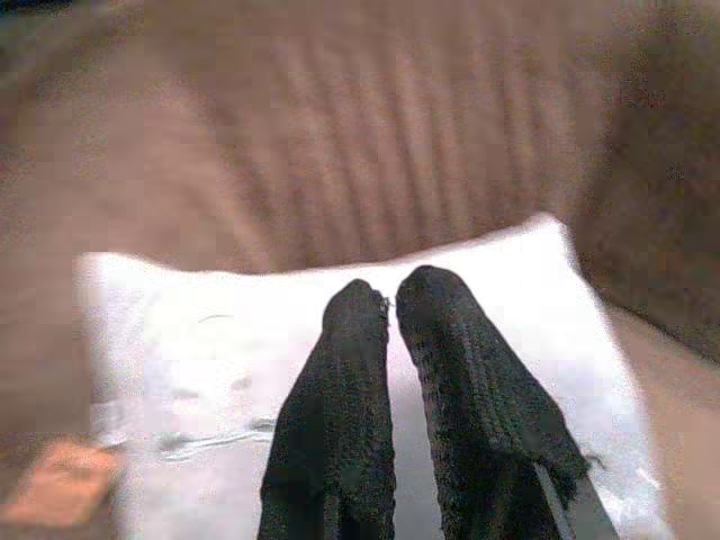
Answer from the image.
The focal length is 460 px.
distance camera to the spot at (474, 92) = 445 millimeters
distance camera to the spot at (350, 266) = 469 millimeters
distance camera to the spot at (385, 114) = 435 millimeters
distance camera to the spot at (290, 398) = 72 millimeters
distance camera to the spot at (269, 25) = 387 millimeters
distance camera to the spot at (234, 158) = 392 millimeters
